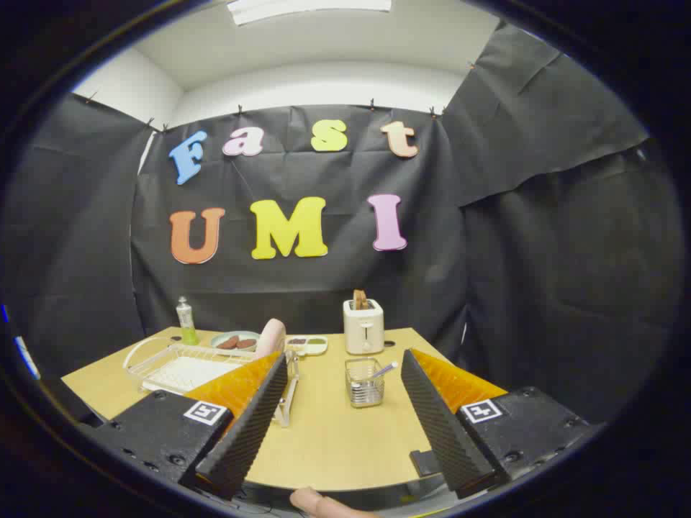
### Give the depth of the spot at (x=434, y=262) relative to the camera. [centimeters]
The spot at (x=434, y=262) sits about 109.3 cm away.

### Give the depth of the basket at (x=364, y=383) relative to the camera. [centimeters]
The basket at (x=364, y=383) sits about 39.6 cm away.

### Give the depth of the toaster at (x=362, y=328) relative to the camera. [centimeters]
The toaster at (x=362, y=328) sits about 68.8 cm away.

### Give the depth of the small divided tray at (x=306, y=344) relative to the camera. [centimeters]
The small divided tray at (x=306, y=344) sits about 77.7 cm away.

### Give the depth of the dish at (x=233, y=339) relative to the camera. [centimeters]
The dish at (x=233, y=339) sits about 77.6 cm away.

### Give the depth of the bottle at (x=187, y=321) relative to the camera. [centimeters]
The bottle at (x=187, y=321) sits about 69.2 cm away.

